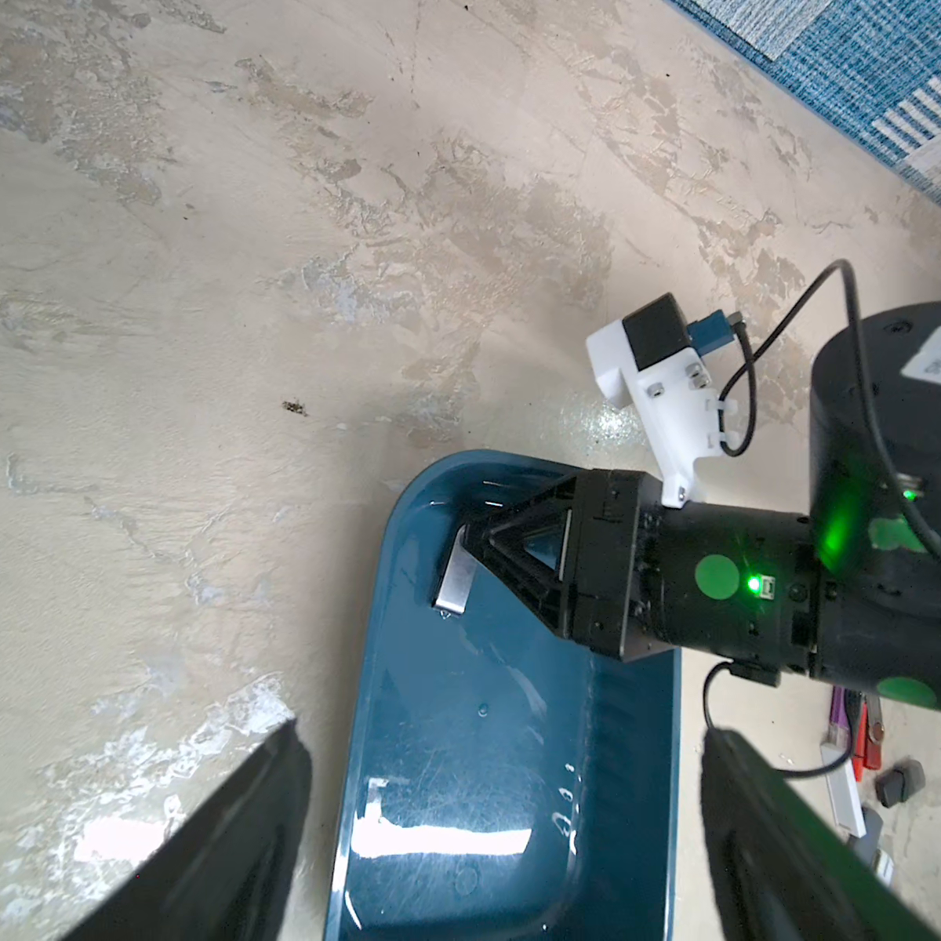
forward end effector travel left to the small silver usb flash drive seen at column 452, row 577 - 16 centimeters
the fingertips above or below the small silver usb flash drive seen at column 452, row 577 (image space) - below
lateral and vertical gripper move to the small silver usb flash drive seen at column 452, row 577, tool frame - left by 3 centimeters / down by 9 centimeters
